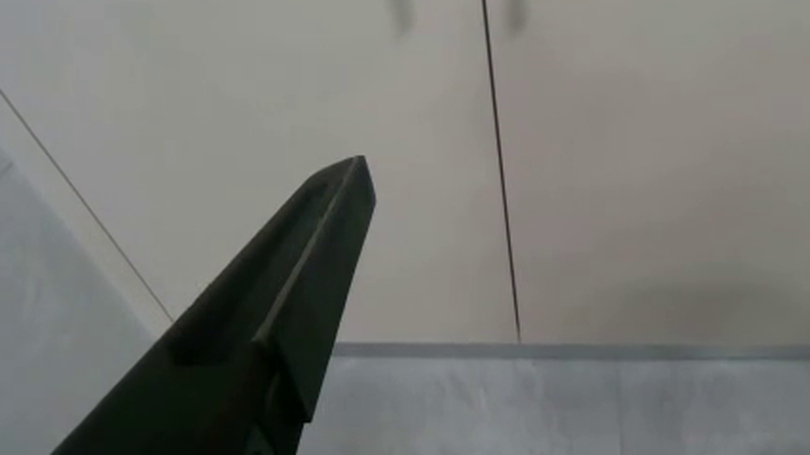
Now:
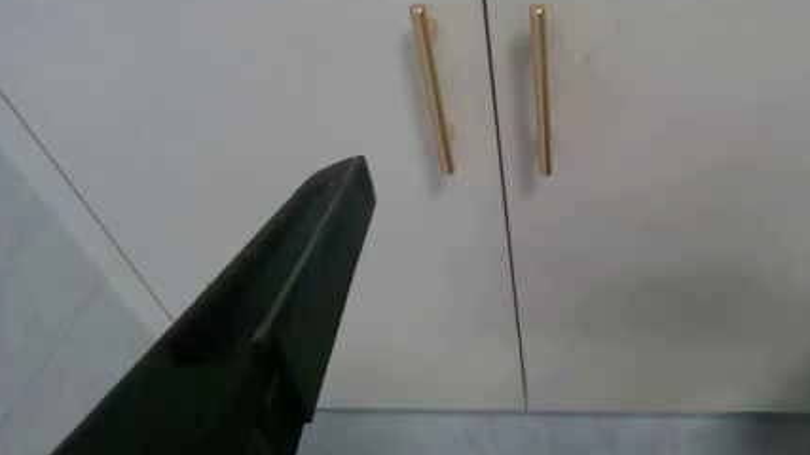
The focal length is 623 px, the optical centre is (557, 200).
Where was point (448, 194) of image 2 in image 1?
[420, 27]
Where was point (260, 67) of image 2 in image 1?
out of view
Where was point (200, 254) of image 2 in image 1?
[122, 123]
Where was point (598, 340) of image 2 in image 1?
[602, 246]
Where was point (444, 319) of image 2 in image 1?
[420, 216]
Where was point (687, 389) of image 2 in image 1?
[704, 314]
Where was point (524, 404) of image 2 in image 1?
[517, 338]
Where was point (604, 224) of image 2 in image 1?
[609, 77]
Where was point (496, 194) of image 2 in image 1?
[477, 31]
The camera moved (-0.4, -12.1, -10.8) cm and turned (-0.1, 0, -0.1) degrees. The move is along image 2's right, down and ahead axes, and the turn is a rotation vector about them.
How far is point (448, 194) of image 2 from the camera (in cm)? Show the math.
In image 1: (420, 27)
Lens distortion: small
Without the rotation = (420, 27) rotated by (0.1, 0, 0.1) degrees = (420, 26)
Disparity in y = 26 − 194 = -168 px
Pixels from centre = 26 − 200 = -174 px
Depth = (focal length × move down − pixels from centre × move ahead) / disparity = (623 × (-12.1) − (-174) × (-10.8)) / (-168) = (-7538.3 − 1879.2) / (-168) = -9417.5 / (-168) = 56.1 cm
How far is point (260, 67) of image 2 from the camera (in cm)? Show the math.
In image 1: out of view, so can't triangulate
Estimated depth ≈ 47.0 cm
